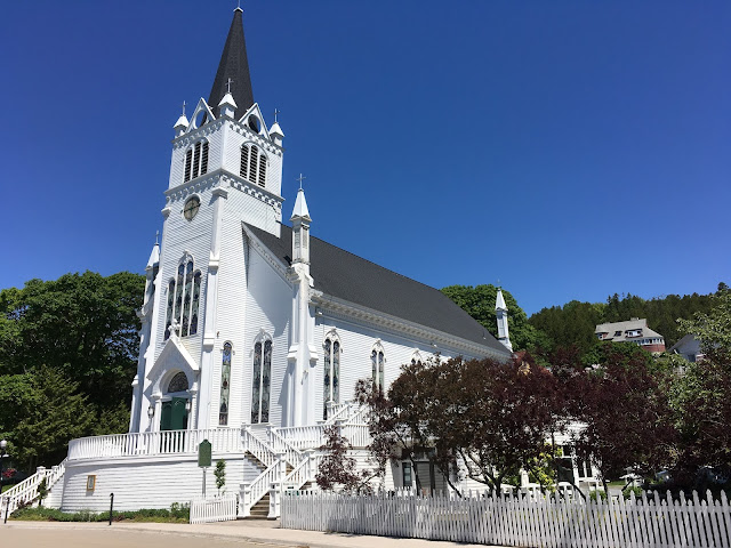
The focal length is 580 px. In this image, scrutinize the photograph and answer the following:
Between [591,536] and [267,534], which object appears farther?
[267,534]

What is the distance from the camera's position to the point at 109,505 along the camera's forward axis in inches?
942

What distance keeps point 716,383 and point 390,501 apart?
860cm

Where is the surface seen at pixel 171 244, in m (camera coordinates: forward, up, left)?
(33.62, 1.68, 11.19)

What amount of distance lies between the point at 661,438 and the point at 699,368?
17.5 ft

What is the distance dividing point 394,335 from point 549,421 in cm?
2031

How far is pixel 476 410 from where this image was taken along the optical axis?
47.2 feet

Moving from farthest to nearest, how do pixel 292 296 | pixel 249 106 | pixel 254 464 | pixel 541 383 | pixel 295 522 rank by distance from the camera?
pixel 249 106 > pixel 292 296 > pixel 254 464 > pixel 295 522 > pixel 541 383

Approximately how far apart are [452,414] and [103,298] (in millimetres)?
32924

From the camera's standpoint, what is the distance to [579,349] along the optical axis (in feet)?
52.1

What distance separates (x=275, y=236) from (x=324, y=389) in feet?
33.3

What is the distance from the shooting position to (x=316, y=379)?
91.7ft

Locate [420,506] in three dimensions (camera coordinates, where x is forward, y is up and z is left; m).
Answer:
(15.28, -6.11, -1.46)

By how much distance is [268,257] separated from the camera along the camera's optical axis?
100ft

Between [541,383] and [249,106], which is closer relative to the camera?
[541,383]

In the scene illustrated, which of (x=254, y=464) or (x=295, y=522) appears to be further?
(x=254, y=464)

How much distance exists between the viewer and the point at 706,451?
1240 cm

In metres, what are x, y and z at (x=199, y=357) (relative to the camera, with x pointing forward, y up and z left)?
(28.97, -4.18, 8.28)

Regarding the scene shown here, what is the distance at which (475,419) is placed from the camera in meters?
14.5

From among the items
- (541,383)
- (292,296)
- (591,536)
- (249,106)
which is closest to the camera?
(591,536)

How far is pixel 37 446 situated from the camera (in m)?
33.1

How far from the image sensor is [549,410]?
46.8ft

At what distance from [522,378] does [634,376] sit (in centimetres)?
286
